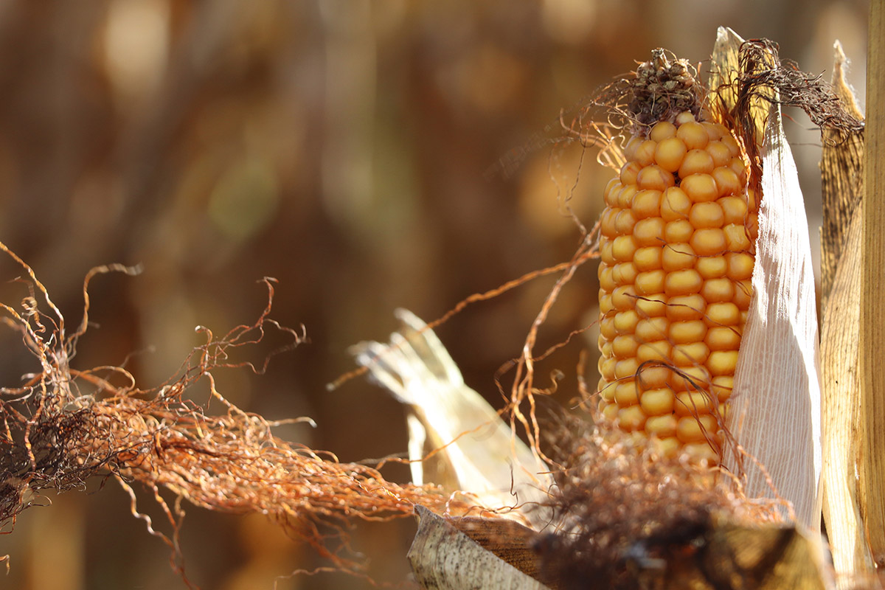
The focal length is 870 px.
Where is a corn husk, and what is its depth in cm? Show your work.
Pixel: (778, 336)
Edge pixels: (731, 32), (802, 523)
Size in the image = √((802 − 731)² + (523 − 32)²) = 496 px
Physical size ≈ 13.9 cm
Distance from the camera = focal length × physical size ÷ size in the image = 870 × 13.9 ÷ 496 = 24.4 cm
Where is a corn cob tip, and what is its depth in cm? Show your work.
Pixel: (663, 91)
Edge pixels: (630, 116), (694, 68)
Size in the image = √((694 − 630)² + (116 − 68)²) = 80 px
Physical size ≈ 2.4 cm
Distance from the camera = focal length × physical size ÷ size in the image = 870 × 2.4 ÷ 80 = 26.1 cm
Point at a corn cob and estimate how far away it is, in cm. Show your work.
Pixel: (676, 283)
Edge pixels: (665, 453), (686, 110)
Size in the image = √((686 − 665)² + (453 − 110)²) = 344 px
Physical size ≈ 10.1 cm
Distance from the camera = focal length × physical size ÷ size in the image = 870 × 10.1 ÷ 344 = 25.5 cm
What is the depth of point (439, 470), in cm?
34.0
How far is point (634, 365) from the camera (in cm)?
26.1
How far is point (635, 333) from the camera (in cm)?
26.2
